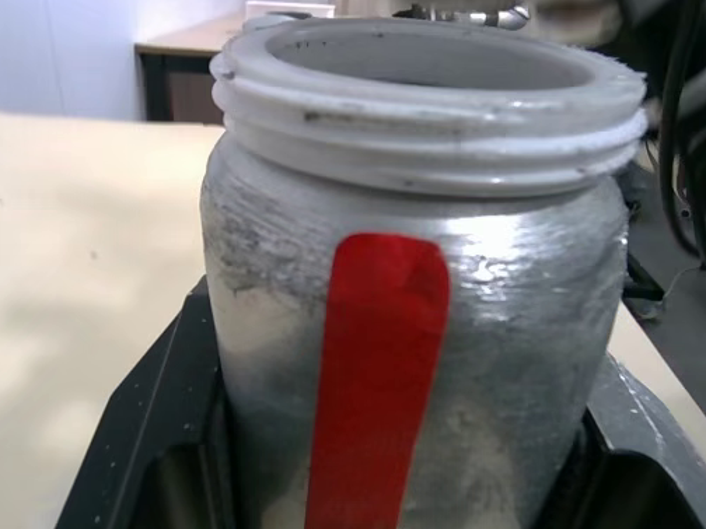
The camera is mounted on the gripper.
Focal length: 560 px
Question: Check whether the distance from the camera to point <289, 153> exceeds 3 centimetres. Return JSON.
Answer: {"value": true}

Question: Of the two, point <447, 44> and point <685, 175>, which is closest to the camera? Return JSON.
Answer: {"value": "point <447, 44>"}

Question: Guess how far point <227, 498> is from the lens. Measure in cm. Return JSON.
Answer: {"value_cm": 6.4}

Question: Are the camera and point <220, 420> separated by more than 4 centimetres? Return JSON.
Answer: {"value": true}

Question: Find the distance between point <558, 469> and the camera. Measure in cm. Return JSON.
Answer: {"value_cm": 6.4}

